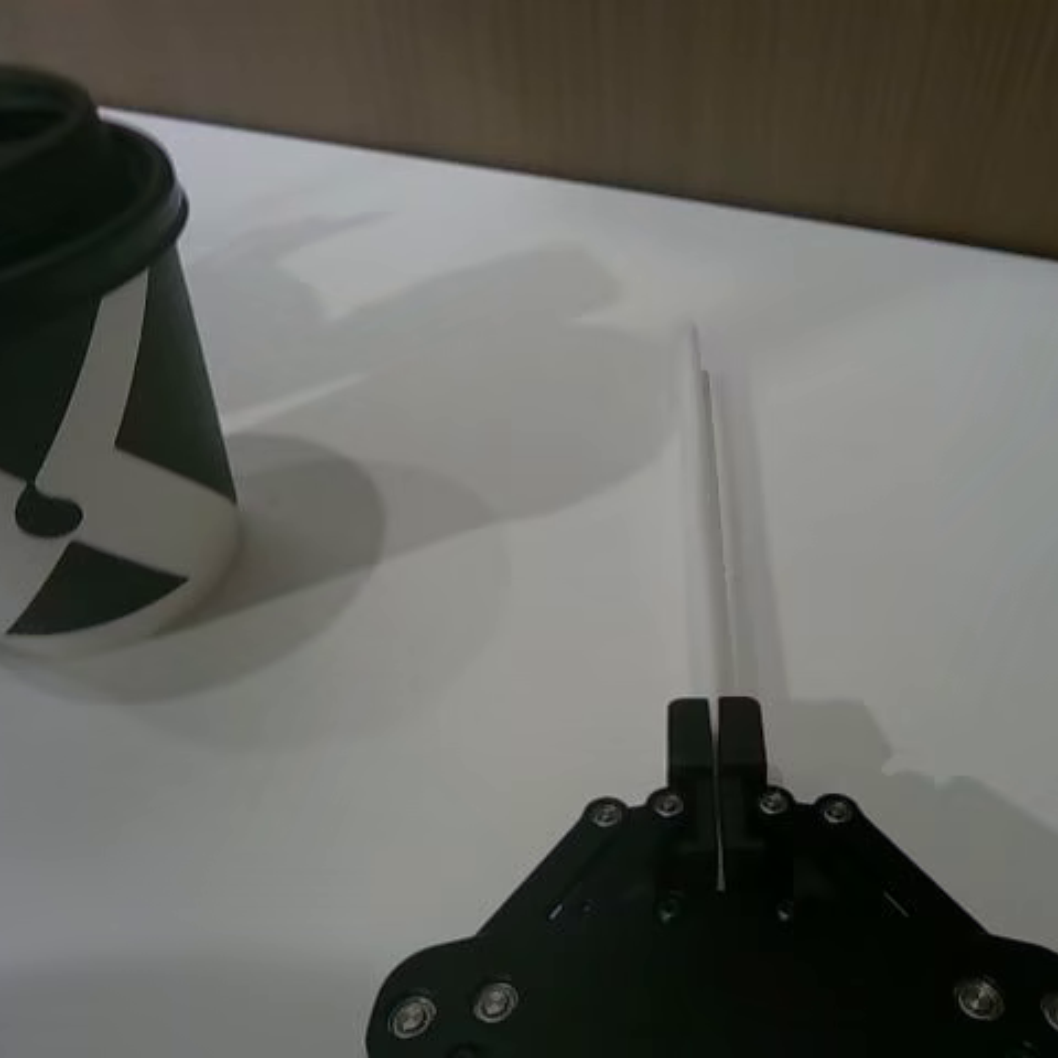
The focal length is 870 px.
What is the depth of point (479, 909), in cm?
16.3
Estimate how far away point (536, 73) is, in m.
0.367
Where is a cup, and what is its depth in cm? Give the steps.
Position in the image: (91, 494)
Endpoints: (92, 102), (92, 649)
Apparent span = 649 - 102 = 547 px
True span ≈ 11.4 cm
Depth = focal length · true span / apparent span = 870 · 11.4 / 547 = 18.1 cm
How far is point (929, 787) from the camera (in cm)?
18.4
